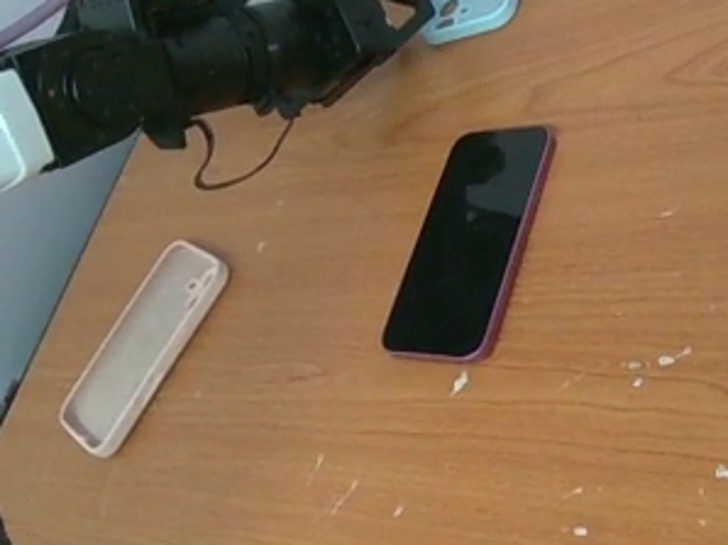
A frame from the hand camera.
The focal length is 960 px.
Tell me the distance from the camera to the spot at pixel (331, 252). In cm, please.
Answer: 61.5 cm
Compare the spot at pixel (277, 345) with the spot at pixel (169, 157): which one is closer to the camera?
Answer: the spot at pixel (277, 345)
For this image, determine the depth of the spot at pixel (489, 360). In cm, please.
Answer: 49.2 cm
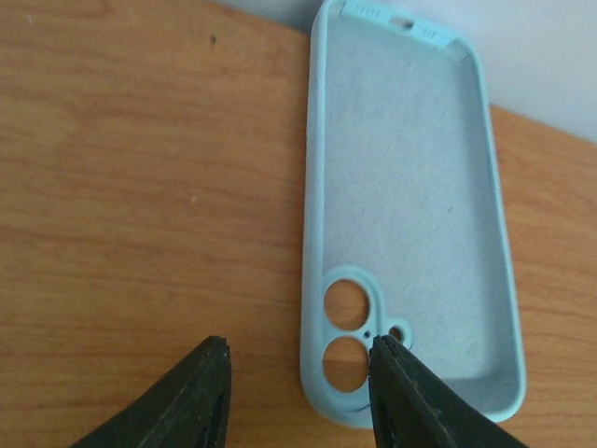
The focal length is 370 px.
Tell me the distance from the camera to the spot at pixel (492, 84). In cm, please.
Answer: 17.7 cm
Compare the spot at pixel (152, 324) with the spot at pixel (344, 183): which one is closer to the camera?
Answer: the spot at pixel (152, 324)
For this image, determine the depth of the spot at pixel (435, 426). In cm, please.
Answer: 5.4 cm
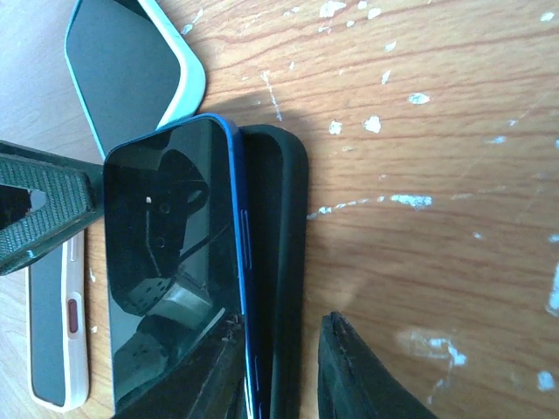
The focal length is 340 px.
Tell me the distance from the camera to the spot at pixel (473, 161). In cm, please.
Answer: 8.1 cm
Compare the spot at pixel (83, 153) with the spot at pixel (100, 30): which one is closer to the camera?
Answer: the spot at pixel (100, 30)
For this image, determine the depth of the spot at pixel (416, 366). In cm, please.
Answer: 8.6 cm
